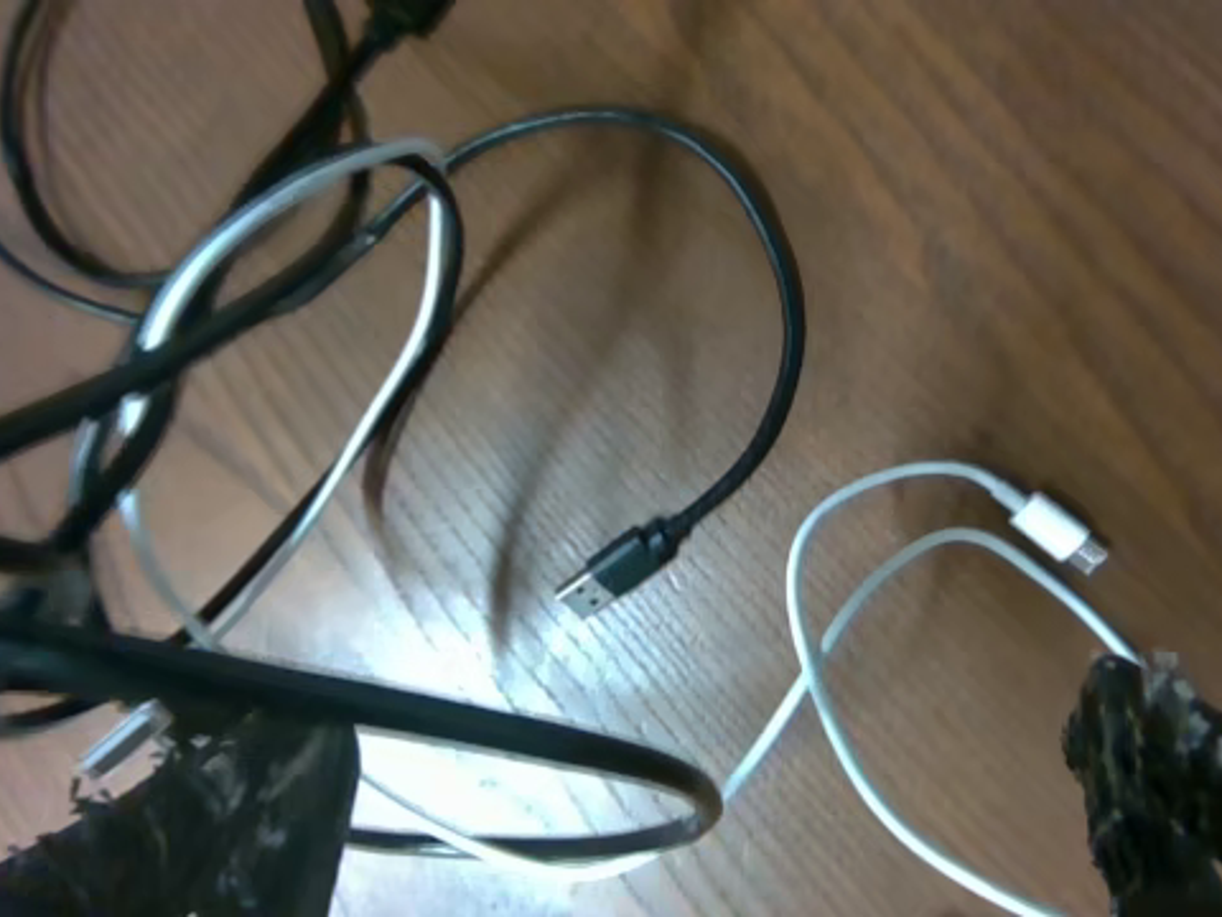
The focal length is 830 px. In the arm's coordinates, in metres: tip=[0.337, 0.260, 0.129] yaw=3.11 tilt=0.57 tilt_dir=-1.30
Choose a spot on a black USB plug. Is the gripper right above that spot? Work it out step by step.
Black USB plug: pixel (630, 561)
Spot straight below the gripper: (787, 636)
Error right in the image ≈ -0.043 m
Error up in the image ≈ 0.021 m
Image right, in the arm's axes = (cos(yaw), sin(yaw)) = (cos(3.11), sin(3.11)) = (-1.000, 0.032)
Image up, in the arm's axes = (-sin(yaw), cos(yaw)) = (-0.032, -1.000)
Move = error right × image right + error up × image up = -0.043 × (-1.000, 0.032) + 0.021 × (-0.032, -1.000) = (0.042, -0.022) m
Target = tip + move = (0.337, 0.260) + (0.042, -0.022) = (0.379, 0.238) m
Length of the move = √(0.042² + (-0.022)²) = 0.047 m
Lined up (within 0.02 m)? 0.047 ≥ 0.02, so no
